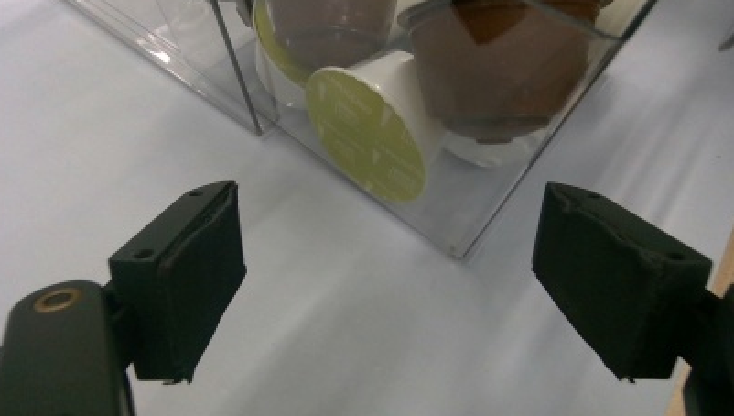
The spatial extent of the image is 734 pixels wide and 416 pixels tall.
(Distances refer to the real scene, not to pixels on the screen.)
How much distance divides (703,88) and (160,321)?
0.254 m

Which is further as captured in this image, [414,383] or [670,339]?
[414,383]

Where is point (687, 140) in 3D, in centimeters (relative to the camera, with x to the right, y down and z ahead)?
(14.6, -3.1, 18.1)

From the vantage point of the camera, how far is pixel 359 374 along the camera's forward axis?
13.0 cm

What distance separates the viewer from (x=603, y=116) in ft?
0.619

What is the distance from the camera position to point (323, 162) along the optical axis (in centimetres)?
17.5

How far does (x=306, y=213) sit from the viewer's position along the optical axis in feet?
0.531

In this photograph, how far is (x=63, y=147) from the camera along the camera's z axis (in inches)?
7.10

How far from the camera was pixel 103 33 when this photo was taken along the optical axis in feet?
0.730

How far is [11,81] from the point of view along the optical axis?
203 millimetres

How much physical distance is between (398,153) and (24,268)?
5.84 inches

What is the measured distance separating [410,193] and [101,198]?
0.130 meters

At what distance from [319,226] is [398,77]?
0.067 meters

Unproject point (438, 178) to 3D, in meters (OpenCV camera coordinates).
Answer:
(0.031, -0.012, 0.170)

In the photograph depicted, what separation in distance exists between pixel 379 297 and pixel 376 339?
15mm

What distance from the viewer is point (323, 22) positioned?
0.122 m

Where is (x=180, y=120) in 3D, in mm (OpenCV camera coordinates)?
(-89, -42, 188)

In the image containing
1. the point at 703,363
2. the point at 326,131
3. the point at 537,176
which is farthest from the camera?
the point at 537,176

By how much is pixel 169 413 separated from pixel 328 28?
0.131 m

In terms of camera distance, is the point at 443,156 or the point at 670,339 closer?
the point at 670,339

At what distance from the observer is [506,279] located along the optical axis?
5.78 inches

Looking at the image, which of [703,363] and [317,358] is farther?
[317,358]

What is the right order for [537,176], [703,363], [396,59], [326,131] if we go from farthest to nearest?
[537,176], [326,131], [396,59], [703,363]
